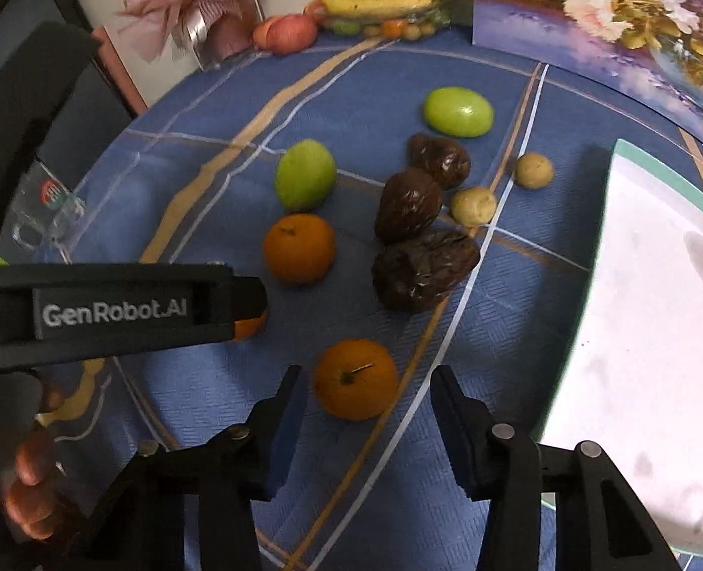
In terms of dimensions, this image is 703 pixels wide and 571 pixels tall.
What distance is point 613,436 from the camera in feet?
0.31

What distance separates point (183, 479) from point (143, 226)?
10.18 inches

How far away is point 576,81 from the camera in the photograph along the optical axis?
218 mm

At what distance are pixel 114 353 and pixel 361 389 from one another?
8.9 centimetres

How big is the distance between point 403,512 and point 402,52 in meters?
0.42

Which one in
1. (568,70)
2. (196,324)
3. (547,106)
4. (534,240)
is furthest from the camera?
(568,70)

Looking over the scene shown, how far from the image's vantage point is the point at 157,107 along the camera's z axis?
417 millimetres

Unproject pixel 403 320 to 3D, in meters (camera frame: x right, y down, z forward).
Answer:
(0.026, 0.017, 0.151)

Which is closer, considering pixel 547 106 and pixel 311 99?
pixel 547 106

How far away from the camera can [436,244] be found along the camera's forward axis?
142 mm

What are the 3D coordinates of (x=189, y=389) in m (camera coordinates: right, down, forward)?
(-0.096, 0.060, 0.157)

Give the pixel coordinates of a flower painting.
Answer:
(620,2)

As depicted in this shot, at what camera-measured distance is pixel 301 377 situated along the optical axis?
106 millimetres

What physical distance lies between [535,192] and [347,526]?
21.6cm

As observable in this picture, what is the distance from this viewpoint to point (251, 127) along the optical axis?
0.872ft

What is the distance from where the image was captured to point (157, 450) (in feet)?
0.21

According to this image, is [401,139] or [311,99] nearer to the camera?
[401,139]

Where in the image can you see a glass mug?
(46, 213)

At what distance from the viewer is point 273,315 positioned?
0.17 metres
